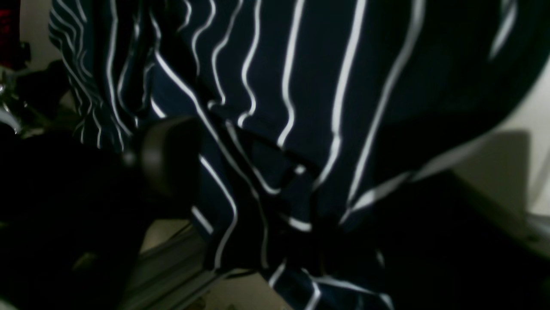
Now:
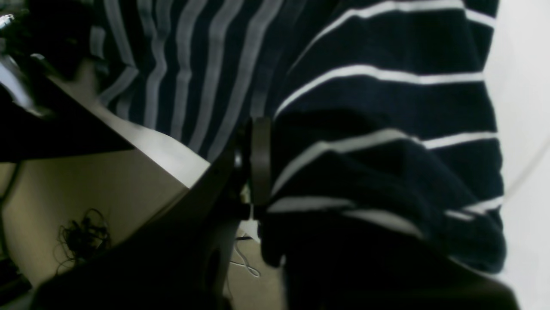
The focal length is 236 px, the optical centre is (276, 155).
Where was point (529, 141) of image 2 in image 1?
out of view
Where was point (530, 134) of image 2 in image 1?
out of view
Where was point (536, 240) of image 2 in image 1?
out of view
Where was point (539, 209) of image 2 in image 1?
out of view
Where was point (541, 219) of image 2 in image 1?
out of view
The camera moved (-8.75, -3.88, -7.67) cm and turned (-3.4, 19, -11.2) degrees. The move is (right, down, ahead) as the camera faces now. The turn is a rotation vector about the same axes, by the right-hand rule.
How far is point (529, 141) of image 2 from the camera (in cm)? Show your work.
Same point in image 1: out of view, so can't triangulate
Estimated depth ≈ 14.9 cm
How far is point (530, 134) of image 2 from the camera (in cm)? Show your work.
Same point in image 1: out of view, so can't triangulate
Estimated depth ≈ 14.8 cm
